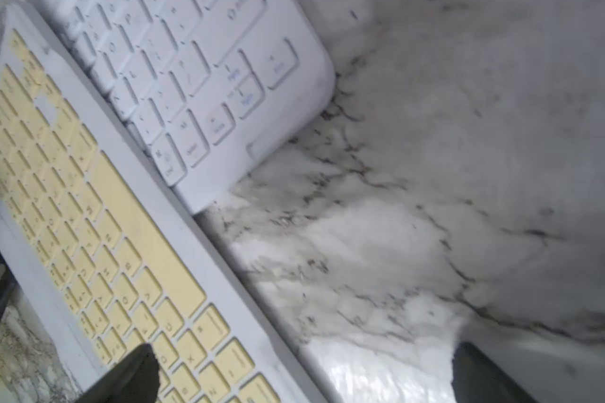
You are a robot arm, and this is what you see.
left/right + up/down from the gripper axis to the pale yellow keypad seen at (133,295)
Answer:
left: 9.0cm, down: 3.0cm
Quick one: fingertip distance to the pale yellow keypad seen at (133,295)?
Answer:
about 11.2cm
